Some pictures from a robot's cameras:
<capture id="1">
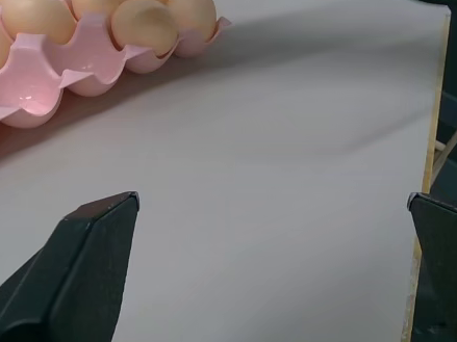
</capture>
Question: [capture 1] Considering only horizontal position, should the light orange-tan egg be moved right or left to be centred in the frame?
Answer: right

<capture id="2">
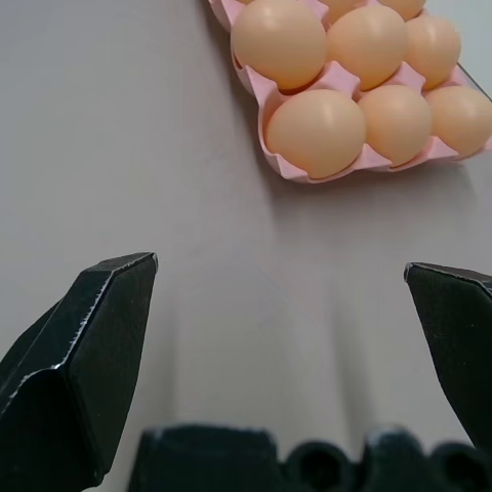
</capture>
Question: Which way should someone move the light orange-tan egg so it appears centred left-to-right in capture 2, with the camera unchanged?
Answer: left

